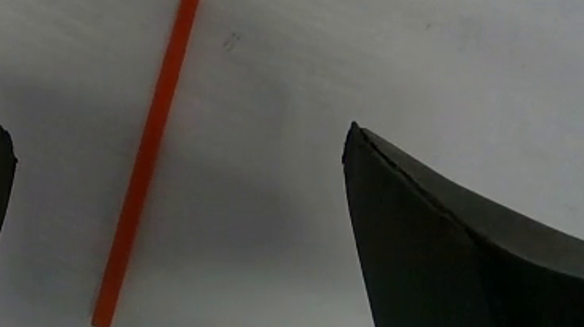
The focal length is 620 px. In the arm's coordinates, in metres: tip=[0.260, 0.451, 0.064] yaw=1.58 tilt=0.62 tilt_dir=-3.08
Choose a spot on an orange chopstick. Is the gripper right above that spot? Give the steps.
Orange chopstick: pixel (166, 81)
Spot straight below the gripper: (189, 94)
Offset right in the image ≈ -0.007 m
Offset up in the image ≈ 0.004 m
Image right, in the arm's axes = (cos(yaw), sin(yaw)) = (cos(1.58), sin(1.58)) = (-0.009, 1.000)
Image up, in the arm's axes = (-sin(yaw), cos(yaw)) = (-1.000, -0.009)
Move = offset right * image right + offset up * image up = -0.007 * (-0.009, 1.000) + 0.004 * (-1.000, -0.009) = (-0.004, -0.007) m
New position = tip + move = (0.260, 0.451) + (-0.004, -0.007) = (0.256, 0.444) m
Distance to move = sqrt((-0.004)^2 + (-0.007)^2) = 0.008 m
Lined up (within 0.02 m)? 0.008 < 0.02, so yes
